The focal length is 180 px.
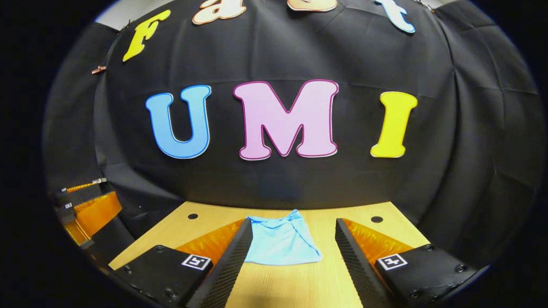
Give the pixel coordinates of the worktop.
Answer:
(292, 295)

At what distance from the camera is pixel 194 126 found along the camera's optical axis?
1.949 ft

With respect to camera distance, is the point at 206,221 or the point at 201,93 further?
the point at 206,221

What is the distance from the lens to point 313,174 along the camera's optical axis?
2.114 ft

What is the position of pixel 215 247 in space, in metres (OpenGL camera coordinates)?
(-0.043, -0.073, -0.097)

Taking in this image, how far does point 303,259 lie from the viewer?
43.6 centimetres

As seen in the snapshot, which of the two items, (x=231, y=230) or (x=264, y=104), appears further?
(x=264, y=104)

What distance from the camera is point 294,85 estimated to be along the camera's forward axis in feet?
1.72

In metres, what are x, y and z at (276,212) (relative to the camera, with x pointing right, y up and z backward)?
(0.006, -0.313, -0.758)

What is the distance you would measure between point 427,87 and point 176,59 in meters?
1.05

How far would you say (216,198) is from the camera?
79.2 cm

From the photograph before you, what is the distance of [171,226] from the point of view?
0.62 metres

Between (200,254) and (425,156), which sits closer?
(200,254)

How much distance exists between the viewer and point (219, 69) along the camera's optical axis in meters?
0.52

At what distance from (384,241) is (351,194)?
65.4 centimetres

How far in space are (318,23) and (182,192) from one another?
3.488 ft

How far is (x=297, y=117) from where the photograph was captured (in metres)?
0.56

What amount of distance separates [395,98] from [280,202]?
0.69m
